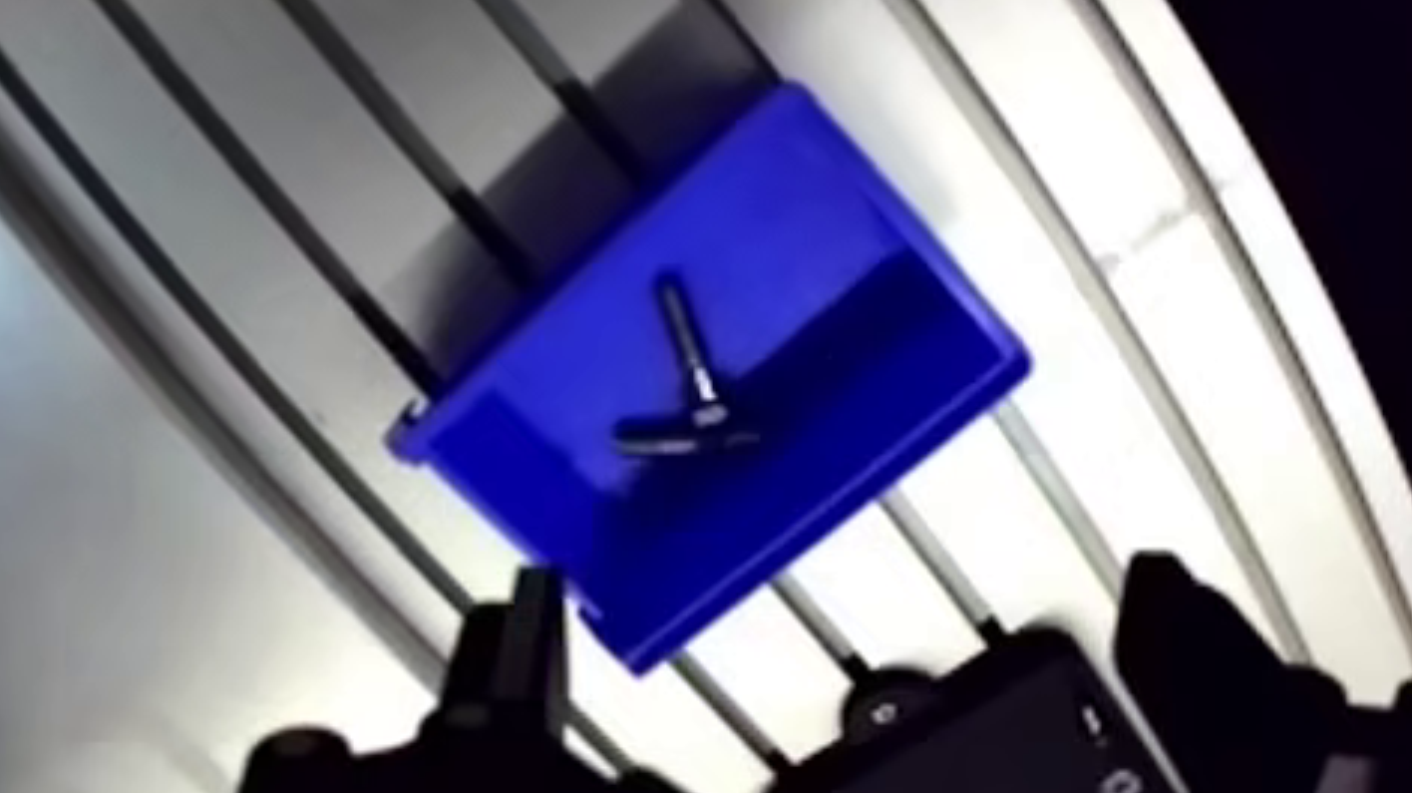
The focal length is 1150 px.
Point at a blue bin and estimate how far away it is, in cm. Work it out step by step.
Pixel: (794, 519)
Opposite edges: (587, 258), (840, 525)
Span in the image = √((840 - 587)² + (525 - 258)²) = 368 px
Actual span ≈ 10.4 cm
Depth = focal length × actual span / span in the image = 1150 × 10.4 / 368 = 32.5 cm
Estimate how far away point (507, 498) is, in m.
0.371
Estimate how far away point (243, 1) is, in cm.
34.0
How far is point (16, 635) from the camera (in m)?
0.436
